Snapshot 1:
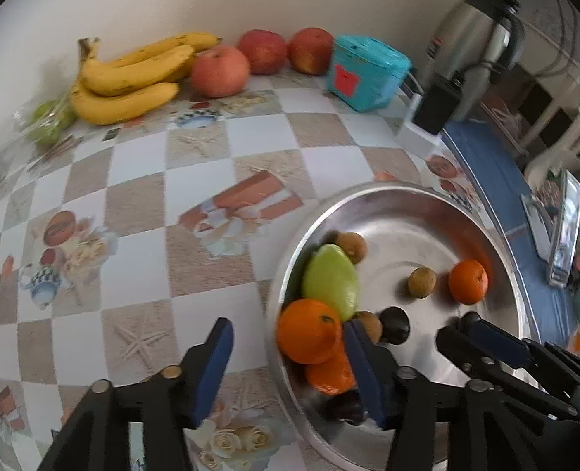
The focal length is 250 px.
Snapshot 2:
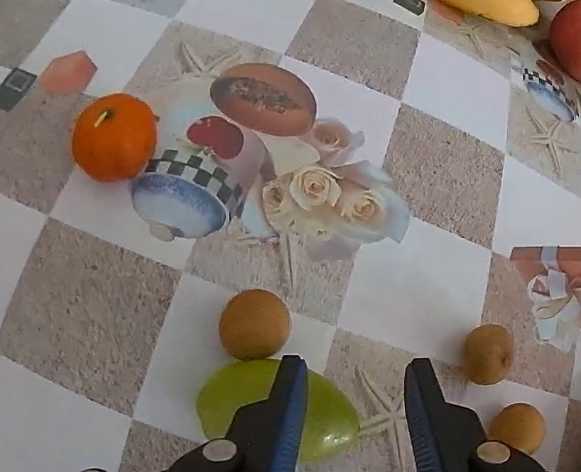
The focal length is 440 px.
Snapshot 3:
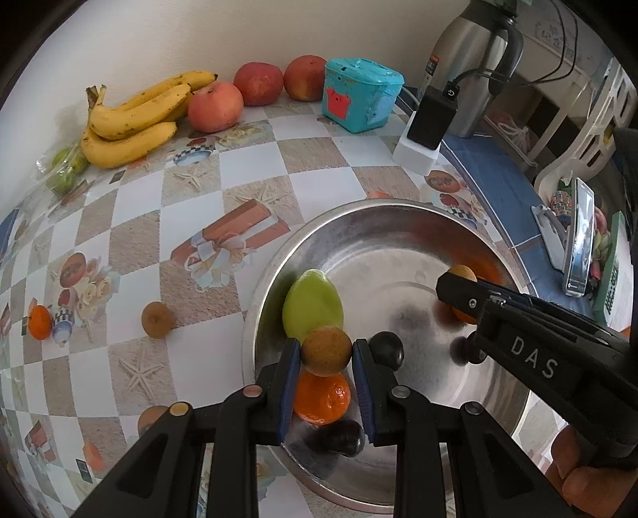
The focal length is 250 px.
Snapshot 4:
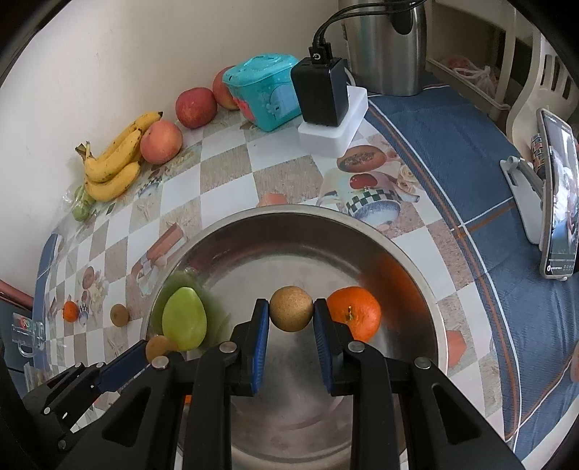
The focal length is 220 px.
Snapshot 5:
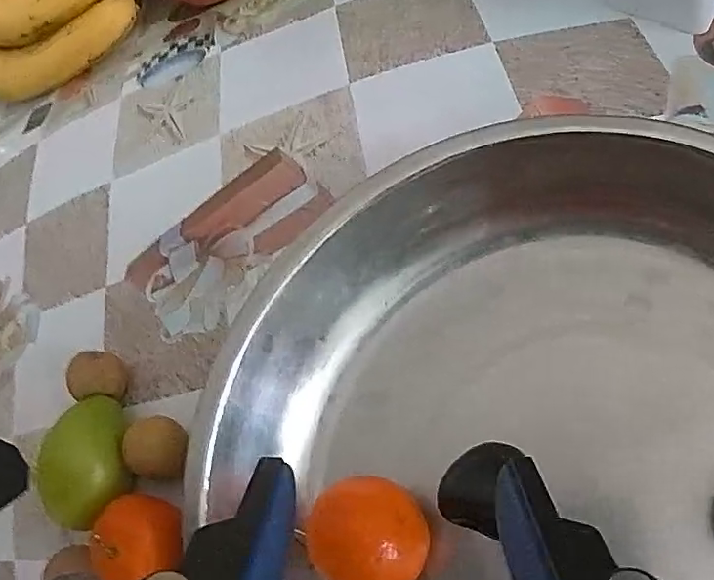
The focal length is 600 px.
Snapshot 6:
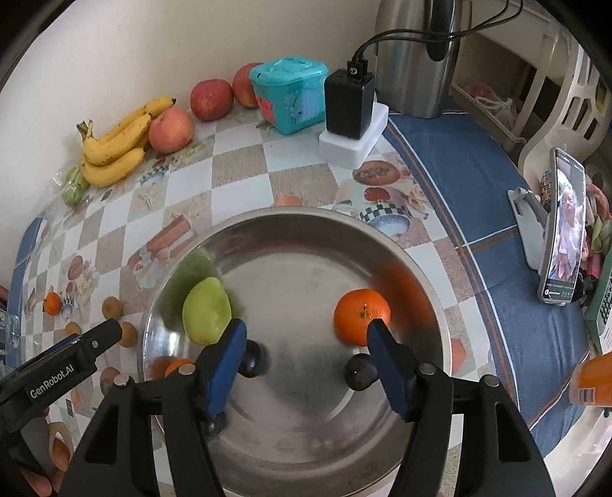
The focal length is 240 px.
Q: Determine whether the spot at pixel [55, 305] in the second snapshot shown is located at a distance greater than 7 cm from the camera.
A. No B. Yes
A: B
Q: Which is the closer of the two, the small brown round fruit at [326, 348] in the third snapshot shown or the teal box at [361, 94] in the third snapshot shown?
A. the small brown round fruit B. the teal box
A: A
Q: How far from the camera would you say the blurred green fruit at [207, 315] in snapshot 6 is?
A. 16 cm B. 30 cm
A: A
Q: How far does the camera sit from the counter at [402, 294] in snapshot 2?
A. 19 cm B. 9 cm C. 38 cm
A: A
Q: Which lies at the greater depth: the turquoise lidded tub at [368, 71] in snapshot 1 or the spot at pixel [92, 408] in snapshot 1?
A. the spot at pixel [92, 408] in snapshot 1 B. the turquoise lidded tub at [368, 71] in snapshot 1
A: B
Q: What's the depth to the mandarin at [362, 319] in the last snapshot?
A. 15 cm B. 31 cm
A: A
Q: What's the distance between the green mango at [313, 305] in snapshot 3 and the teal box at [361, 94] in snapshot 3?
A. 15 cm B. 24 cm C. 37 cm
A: B
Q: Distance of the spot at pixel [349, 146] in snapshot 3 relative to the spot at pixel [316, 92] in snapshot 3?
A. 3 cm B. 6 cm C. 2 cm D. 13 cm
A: D
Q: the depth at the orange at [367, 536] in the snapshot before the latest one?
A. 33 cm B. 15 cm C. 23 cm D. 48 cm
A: B
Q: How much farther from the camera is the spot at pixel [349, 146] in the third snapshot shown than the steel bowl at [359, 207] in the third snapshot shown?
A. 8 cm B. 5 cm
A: A
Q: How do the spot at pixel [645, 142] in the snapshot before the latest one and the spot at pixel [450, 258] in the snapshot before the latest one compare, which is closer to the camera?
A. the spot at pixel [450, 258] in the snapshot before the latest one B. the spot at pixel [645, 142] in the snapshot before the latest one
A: B
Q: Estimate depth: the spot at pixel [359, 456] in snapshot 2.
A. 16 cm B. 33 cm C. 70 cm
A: A
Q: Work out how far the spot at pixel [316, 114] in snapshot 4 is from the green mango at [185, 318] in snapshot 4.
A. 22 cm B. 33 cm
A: A
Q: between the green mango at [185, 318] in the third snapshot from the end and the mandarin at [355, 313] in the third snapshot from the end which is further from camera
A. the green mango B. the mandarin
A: A
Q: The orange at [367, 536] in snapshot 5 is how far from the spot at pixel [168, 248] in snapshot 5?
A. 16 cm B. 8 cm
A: A
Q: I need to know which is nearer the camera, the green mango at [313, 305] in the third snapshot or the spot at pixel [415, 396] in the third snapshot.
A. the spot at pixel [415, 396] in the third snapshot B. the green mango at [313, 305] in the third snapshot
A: A
